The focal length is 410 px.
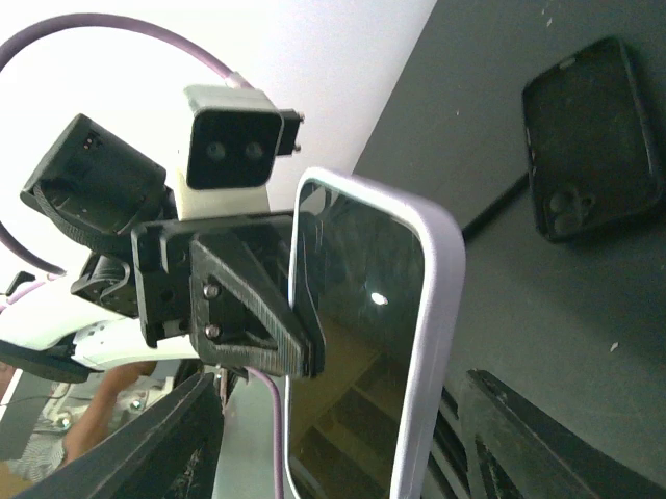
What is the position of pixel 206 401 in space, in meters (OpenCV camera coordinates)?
(-0.026, 0.032, 0.085)

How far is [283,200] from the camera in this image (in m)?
0.714

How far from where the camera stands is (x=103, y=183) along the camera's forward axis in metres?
0.230

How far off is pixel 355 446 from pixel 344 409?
1.2cm

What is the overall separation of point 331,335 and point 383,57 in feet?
2.088

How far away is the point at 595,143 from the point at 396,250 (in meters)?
0.252

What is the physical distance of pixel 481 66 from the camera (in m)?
0.437

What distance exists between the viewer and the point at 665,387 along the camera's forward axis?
0.202 meters

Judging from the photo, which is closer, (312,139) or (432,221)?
(432,221)

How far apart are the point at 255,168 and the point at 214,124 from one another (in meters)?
0.032

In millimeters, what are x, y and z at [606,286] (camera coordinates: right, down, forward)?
(168, 22, 244)

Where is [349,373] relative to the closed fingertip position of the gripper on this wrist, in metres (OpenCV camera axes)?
(0.004, 0.008, 0.040)

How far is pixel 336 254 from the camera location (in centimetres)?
13.3

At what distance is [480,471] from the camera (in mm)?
82

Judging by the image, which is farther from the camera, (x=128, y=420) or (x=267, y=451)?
(x=128, y=420)

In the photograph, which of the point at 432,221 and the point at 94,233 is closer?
the point at 432,221

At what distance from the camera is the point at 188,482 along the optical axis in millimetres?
79

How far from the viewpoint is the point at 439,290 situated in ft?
0.299

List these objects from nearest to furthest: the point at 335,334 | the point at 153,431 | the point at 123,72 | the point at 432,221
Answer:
1. the point at 153,431
2. the point at 432,221
3. the point at 335,334
4. the point at 123,72

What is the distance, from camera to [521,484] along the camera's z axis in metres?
0.068

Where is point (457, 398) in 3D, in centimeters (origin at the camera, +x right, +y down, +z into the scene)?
(10.0, 11.6, 31.7)

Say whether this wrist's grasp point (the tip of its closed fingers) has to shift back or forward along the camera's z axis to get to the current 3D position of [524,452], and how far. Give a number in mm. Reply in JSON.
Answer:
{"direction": "back", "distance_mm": 32}

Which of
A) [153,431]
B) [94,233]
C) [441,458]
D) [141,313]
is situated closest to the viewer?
[153,431]

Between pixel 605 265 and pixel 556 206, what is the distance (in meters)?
0.056

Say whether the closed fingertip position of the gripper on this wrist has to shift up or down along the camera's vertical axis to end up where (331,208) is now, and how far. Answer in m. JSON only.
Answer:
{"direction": "up", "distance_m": 0.047}

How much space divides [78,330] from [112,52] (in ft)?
1.266

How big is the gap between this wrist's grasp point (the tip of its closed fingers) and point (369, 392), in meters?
0.031
